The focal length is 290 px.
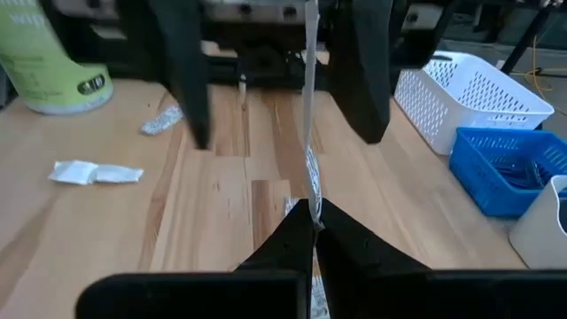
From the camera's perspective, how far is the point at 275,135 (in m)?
0.405

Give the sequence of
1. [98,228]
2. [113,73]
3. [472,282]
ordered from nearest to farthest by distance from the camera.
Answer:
[472,282] → [98,228] → [113,73]

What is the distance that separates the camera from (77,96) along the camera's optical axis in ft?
1.196

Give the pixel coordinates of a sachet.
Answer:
[309,133]

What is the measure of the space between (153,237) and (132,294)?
25.9cm

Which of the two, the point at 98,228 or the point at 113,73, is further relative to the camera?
the point at 113,73

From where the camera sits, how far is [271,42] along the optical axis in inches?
5.70

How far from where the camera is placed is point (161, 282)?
1.35 inches

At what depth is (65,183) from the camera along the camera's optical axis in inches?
11.58

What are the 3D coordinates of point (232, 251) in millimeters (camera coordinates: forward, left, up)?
(264, 52, -85)

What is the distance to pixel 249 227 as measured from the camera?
0.286 metres

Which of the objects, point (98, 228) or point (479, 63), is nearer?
point (98, 228)

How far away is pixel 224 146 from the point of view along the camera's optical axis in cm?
37.2

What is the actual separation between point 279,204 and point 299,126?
153 mm

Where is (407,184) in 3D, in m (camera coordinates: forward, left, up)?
(0.364, -0.151, -0.033)

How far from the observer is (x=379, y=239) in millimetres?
71

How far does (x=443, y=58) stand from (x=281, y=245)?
1.866 ft

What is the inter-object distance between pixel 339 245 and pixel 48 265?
0.273m
